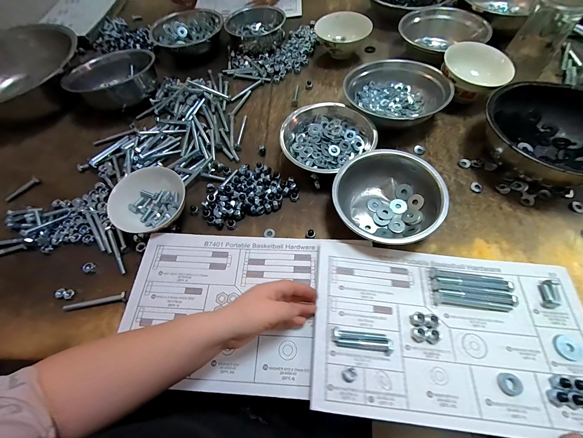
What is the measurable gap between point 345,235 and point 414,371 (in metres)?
0.209

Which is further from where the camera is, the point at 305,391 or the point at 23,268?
the point at 23,268

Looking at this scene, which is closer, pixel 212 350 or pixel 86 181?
pixel 212 350

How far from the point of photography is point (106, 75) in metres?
0.720

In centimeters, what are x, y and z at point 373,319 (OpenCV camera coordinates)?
(11.5, 14.2, 36.4)

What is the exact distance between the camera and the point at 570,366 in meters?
0.335

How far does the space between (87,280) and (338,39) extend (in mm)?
836

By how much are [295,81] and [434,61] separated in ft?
1.223

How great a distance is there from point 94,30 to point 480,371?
139.4 centimetres

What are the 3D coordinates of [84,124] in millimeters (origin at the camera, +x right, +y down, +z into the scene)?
(-524, -238, 653)

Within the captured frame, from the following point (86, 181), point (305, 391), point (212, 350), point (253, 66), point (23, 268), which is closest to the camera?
point (212, 350)

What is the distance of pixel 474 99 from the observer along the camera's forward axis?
56.1cm

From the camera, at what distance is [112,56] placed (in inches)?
28.19

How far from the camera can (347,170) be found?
0.452 metres

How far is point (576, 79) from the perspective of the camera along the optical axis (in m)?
0.608

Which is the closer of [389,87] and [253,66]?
[389,87]

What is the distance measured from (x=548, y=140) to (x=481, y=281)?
14.77 inches

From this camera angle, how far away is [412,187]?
1.542 feet

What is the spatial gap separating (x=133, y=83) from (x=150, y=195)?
33.4cm

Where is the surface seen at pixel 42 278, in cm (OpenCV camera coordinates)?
(-43.8, 10.4, 45.3)

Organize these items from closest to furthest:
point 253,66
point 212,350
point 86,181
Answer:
1. point 212,350
2. point 86,181
3. point 253,66

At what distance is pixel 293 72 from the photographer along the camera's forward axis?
0.714 m

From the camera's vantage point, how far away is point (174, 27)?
823 millimetres
